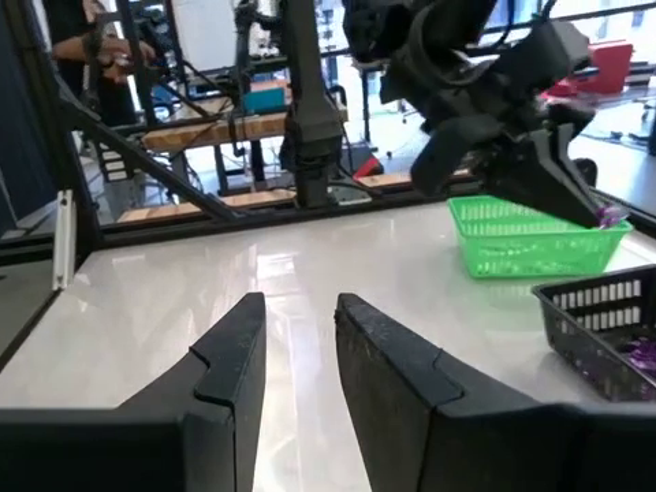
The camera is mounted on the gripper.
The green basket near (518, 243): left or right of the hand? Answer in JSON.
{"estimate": "right"}
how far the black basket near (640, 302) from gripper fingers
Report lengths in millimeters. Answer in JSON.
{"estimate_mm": 387}
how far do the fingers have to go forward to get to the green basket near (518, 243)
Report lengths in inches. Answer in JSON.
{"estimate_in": 12.6}
